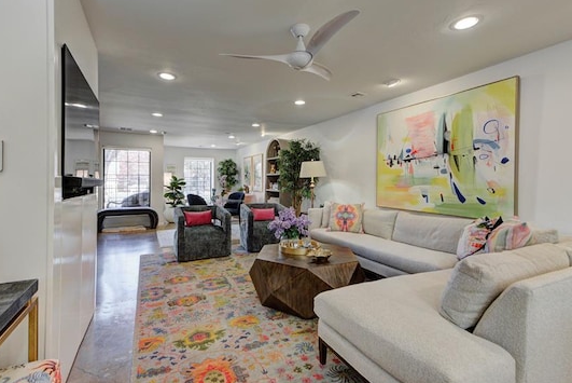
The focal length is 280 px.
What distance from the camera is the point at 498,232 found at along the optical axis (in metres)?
2.30

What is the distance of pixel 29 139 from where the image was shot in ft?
4.50

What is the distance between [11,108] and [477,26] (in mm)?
2958

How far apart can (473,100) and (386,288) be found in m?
2.36

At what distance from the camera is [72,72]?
1.69 m

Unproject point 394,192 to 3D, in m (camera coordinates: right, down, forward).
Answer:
(1.53, 0.02, 3.92)

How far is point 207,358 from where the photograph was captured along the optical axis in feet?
6.45

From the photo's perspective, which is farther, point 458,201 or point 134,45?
point 458,201

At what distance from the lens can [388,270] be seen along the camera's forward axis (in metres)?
3.12

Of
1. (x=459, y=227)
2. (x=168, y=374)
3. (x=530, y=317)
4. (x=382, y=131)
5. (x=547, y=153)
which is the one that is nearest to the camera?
(x=530, y=317)

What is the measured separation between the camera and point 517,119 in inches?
104

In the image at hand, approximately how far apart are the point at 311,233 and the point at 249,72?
7.89ft

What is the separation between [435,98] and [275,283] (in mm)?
2856

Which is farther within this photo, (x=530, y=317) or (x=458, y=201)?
(x=458, y=201)

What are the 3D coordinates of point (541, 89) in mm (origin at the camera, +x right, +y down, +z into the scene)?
(2316, -927, 2493)

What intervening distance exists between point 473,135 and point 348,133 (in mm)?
2228

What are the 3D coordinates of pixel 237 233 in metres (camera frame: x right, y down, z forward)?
(-1.06, 0.93, 6.36)

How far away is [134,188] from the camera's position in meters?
7.41

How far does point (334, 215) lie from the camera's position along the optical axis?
4.25 meters

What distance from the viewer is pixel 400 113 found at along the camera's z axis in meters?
3.86

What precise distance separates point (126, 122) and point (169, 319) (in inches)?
191

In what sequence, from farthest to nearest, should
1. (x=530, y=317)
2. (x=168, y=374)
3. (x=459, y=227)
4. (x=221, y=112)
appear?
(x=221, y=112) > (x=459, y=227) > (x=168, y=374) > (x=530, y=317)
